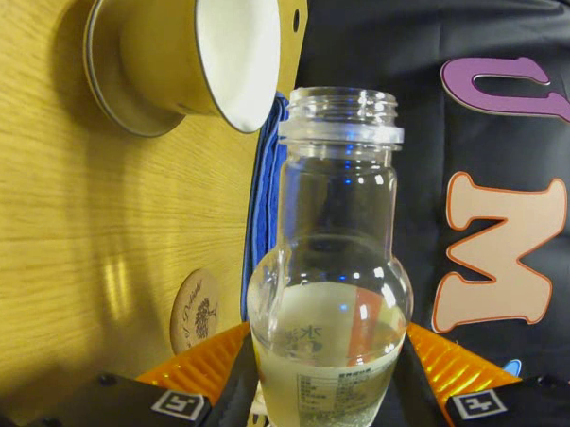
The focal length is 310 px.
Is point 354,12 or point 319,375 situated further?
point 354,12

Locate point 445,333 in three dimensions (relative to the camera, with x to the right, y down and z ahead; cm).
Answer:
(32.1, 29.5, 52.1)

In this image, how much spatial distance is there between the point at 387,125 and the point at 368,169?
1.7 centimetres

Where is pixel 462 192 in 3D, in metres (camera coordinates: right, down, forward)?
(0.345, -0.043, 0.515)

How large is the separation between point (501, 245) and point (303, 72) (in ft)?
2.010

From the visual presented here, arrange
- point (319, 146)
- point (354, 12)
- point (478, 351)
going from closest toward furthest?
point (319, 146)
point (478, 351)
point (354, 12)

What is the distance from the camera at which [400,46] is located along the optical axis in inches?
22.69

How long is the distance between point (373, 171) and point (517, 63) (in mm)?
813

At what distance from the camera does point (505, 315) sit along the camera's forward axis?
48.9 cm

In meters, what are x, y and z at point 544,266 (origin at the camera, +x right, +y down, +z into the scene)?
(0.556, 0.150, 0.471)

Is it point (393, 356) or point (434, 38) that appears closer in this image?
point (393, 356)

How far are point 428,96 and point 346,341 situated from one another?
642mm

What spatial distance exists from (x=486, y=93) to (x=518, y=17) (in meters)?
0.415

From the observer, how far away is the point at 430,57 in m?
0.561

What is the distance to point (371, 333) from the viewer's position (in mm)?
92

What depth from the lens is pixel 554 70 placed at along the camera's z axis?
1.591ft

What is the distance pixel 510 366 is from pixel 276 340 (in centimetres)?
74.6

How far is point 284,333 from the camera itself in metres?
0.096

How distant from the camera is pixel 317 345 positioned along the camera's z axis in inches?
3.58

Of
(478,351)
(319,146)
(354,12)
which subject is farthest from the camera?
(354,12)

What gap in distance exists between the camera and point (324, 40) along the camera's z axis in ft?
2.023

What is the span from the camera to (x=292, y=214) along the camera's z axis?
0.321 feet

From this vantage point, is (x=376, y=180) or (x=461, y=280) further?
(x=461, y=280)
